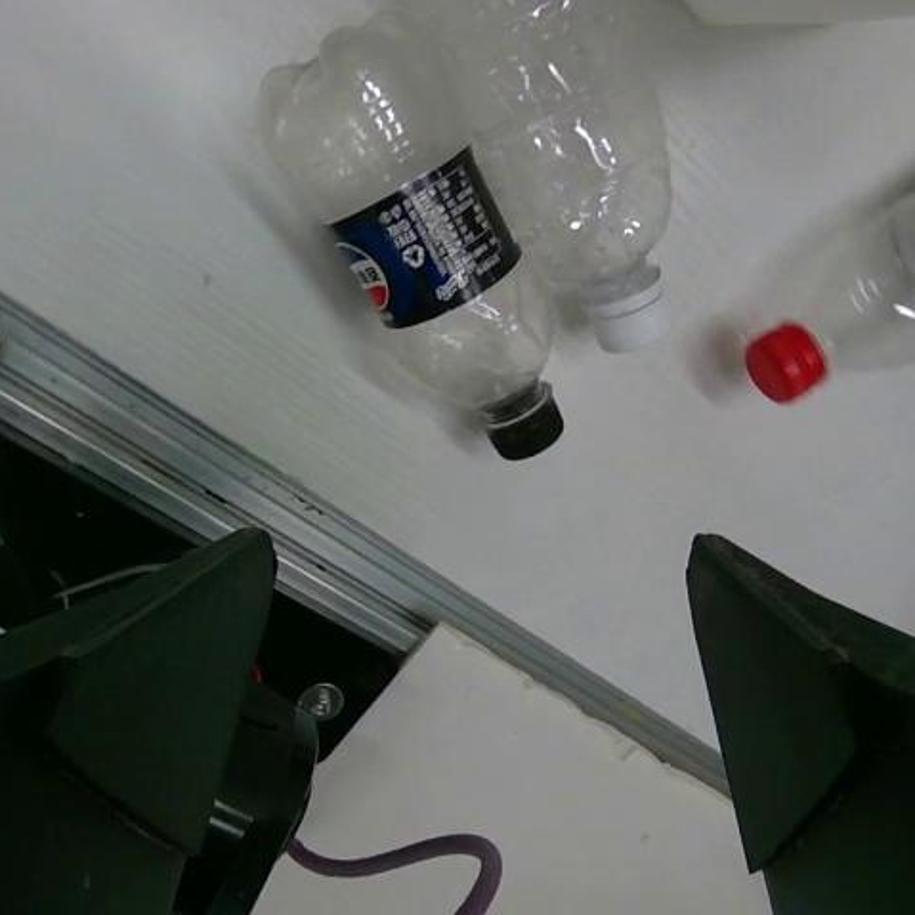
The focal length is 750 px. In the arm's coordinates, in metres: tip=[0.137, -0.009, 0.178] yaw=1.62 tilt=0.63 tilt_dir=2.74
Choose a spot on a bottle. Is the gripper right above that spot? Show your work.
Bottle: pixel (361, 130)
Where the gripper would land: (366, 376)
Gap right in the picture ≈ -0.004 m
Gap up in the picture ≈ 0.086 m
Picture right, in the arm's axes = (cos(yaw), sin(yaw)) = (cos(1.62), sin(1.62)) = (-0.049, 0.999)
Picture up, in the arm's axes = (-sin(yaw), cos(yaw)) = (-0.999, -0.049)
Move = gap right * picture right + gap up * picture up = -0.004 * (-0.049, 0.999) + 0.086 * (-0.999, -0.049) = (-0.086, -0.008) m
Goal = tip + move = (0.137, -0.009) + (-0.086, -0.008) = (0.051, -0.017) m
Distance to move = sqrt((-0.086)^2 + (-0.008)^2) = 0.086 m
Lined up (within 0.02 m)? 0.086 >= 0.02, so no
